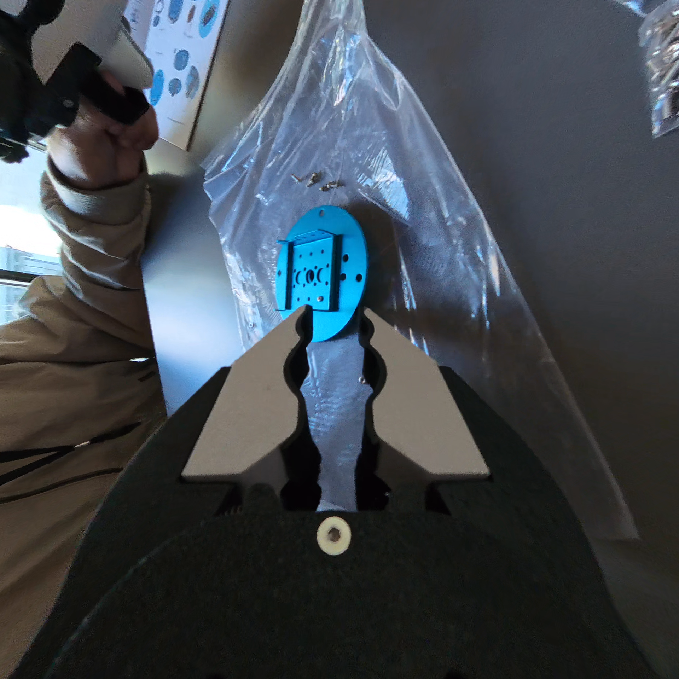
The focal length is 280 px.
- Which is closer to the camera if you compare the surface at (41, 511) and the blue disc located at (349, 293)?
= blue disc located at (349, 293)
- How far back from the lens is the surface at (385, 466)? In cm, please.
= 7.0
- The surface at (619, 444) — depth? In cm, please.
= 9.2
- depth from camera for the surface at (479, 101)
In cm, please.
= 12.3
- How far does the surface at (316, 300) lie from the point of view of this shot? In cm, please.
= 16.4
